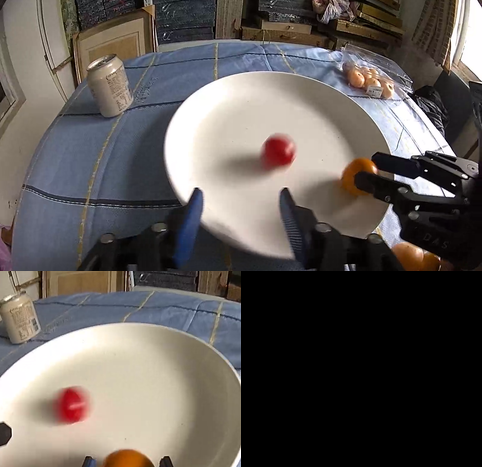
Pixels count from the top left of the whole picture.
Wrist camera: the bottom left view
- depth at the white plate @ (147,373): 24.1 cm
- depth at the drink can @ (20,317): 34.7 cm
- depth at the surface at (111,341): 28.1 cm
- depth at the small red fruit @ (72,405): 18.1 cm
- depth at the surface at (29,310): 35.9 cm
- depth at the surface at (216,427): 15.4 cm
